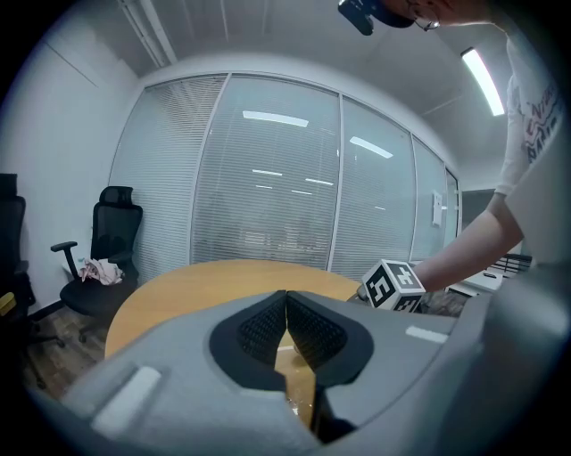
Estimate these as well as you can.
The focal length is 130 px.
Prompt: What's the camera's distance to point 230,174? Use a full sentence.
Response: Looking through the camera, point 230,174 is about 93.5 centimetres away.

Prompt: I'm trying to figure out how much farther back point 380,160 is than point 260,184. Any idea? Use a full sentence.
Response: The range offset of point 380,160 beyond point 260,184 is 15.3 centimetres.

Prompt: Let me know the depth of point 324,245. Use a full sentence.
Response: Point 324,245 has a depth from the camera of 106.7 centimetres.

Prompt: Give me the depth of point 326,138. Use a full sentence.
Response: The distance from the camera to point 326,138 is 102.9 centimetres.

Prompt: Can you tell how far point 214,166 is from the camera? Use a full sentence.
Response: The estimated depth of point 214,166 from the camera is 91.3 centimetres.

